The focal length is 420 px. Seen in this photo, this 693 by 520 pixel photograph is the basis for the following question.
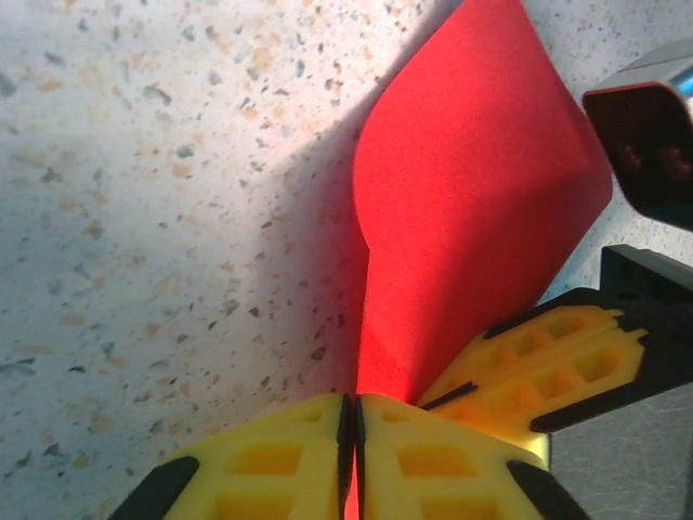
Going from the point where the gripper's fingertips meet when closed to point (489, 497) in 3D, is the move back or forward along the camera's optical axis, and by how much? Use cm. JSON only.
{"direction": "back", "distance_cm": 3.8}

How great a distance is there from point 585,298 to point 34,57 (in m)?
0.144

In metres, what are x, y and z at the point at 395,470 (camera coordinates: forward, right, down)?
(0.060, 0.007, 0.030)

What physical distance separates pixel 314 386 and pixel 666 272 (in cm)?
11.1

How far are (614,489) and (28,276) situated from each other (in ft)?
0.414

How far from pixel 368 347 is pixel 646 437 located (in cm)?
6.5

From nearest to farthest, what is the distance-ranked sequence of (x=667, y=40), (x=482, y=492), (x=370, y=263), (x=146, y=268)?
(x=482, y=492) → (x=146, y=268) → (x=370, y=263) → (x=667, y=40)

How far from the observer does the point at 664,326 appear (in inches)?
4.09

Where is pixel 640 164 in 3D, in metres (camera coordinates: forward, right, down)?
(0.111, 0.078, -0.025)

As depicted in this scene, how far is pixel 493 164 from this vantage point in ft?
0.435

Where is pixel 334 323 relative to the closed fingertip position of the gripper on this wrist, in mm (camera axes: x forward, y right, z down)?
(12, -4, -18)

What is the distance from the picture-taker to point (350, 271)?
0.350ft

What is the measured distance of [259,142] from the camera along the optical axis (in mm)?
88

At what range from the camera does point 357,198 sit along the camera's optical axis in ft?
0.344

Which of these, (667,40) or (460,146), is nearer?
(460,146)

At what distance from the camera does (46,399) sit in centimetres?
7.0

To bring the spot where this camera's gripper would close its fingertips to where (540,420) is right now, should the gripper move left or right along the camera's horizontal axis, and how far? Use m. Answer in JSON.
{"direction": "right", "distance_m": 0.044}

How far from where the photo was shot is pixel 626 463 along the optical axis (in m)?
0.094

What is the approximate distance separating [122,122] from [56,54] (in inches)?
0.51

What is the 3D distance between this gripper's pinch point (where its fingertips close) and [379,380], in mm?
22

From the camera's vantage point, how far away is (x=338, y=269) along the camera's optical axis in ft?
0.342

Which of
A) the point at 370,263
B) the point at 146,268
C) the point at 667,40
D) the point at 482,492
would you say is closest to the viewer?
the point at 482,492

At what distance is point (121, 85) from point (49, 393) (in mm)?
53

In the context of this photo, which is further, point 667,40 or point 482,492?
point 667,40

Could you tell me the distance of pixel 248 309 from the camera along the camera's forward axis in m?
0.090

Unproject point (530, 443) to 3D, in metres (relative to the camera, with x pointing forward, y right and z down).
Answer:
(0.094, 0.041, 0.042)
